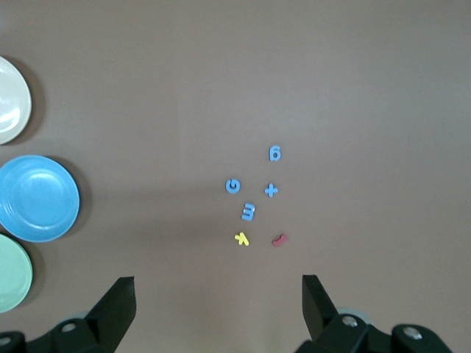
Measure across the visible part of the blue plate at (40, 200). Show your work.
True size ≈ 19.5 cm
Edge pixels: (39, 156), (39, 241)
Apparent size = 241 − 156 = 85 px
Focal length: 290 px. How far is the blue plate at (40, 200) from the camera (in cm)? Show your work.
Depth = focal length × true size / apparent size = 290 × 19.5 / 85 = 66.5 cm
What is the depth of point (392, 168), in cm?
64.1
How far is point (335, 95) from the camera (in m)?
0.626
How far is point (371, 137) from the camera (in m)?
0.635
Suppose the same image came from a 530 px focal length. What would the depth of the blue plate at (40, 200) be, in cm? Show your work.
Depth = focal length × true size / apparent size = 530 × 19.5 / 85 = 121.6 cm
